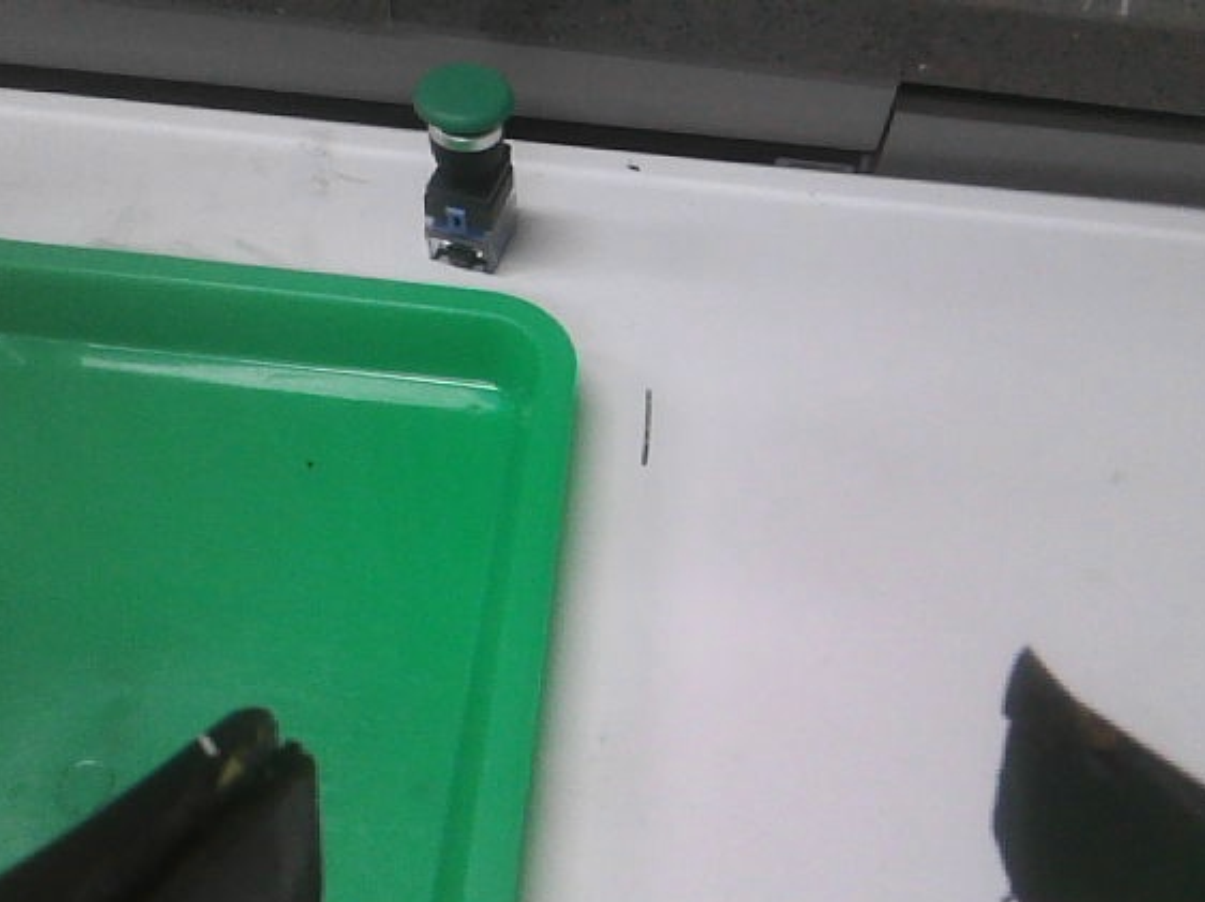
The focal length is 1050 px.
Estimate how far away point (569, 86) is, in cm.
49.5
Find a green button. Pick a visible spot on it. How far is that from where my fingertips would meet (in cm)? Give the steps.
Where the fingertips would meet: pixel (654, 778), depth ≈ 11.7 cm
Green button: pixel (466, 163), depth ≈ 41.7 cm
Forward = object depth - fingertip depth = 41.7 - 11.7 = 30.0 cm
Right of the fingertips ≈ -6.7 cm
Down from the fingertips ≈ -16.0 cm
Total distance = √(forward² + right² + down²) = √(30.0² + (-6.7)² + (-16.0)²) = 34.7 cm
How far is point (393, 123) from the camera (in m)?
0.510
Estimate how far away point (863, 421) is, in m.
0.428
